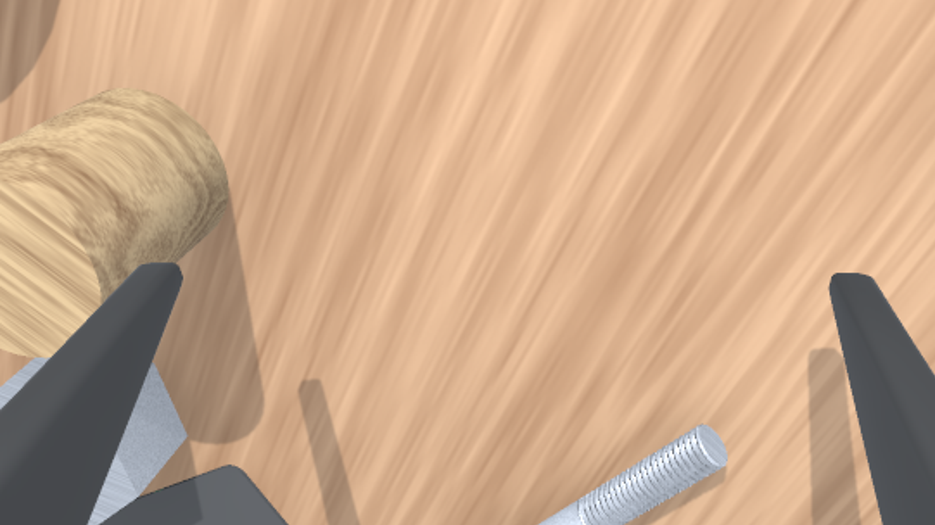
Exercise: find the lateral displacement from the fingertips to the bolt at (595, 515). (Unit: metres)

Roughly 0.014 m right.

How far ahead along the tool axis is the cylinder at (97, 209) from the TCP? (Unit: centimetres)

Approx. 0.8 cm.

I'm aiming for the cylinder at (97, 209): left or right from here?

I'd say left.

